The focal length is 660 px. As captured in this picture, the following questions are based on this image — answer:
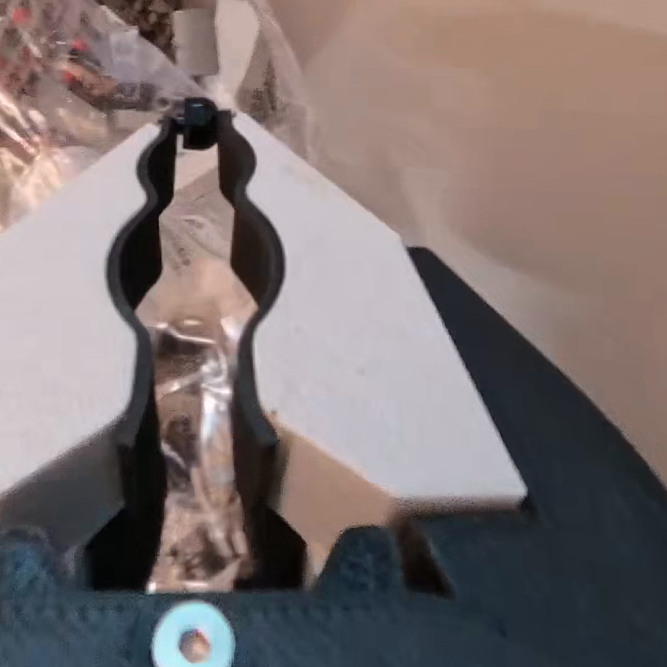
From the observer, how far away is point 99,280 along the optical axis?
8.5 cm

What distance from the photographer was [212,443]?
231 mm

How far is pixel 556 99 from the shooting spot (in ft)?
0.64

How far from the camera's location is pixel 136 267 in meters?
0.10

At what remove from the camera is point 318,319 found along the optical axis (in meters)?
0.09

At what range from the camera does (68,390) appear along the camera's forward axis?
7.2 centimetres

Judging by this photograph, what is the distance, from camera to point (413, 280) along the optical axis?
9.4 centimetres

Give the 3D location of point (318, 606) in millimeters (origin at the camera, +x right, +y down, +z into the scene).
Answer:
(-2, 20, 58)

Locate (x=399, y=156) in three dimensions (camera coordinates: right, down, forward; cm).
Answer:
(2.0, -6.0, 21.5)

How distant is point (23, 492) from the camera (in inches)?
2.51

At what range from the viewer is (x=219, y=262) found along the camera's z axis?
0.22 metres
